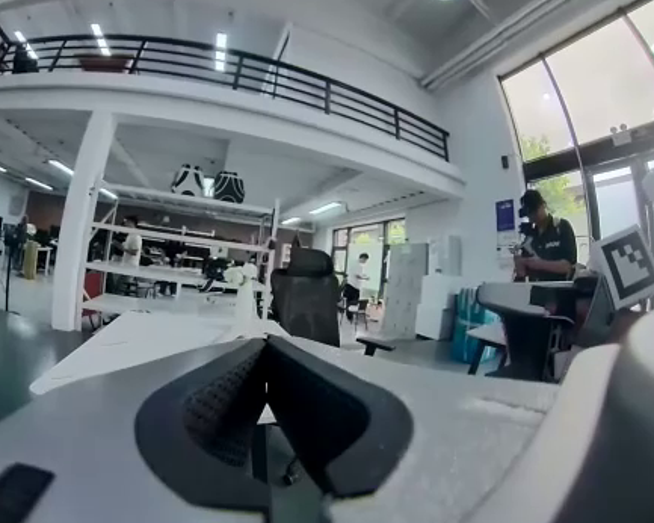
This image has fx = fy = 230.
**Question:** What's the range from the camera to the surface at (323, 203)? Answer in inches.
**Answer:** 185.8 inches.

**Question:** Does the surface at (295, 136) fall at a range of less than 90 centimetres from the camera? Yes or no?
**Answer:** No.

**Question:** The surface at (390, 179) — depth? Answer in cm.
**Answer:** 320.6 centimetres.

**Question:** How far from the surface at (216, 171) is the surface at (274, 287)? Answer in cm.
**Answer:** 343.8 centimetres.

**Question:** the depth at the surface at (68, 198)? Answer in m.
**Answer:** 1.233 metres.

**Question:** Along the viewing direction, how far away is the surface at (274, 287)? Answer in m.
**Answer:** 1.251 metres.

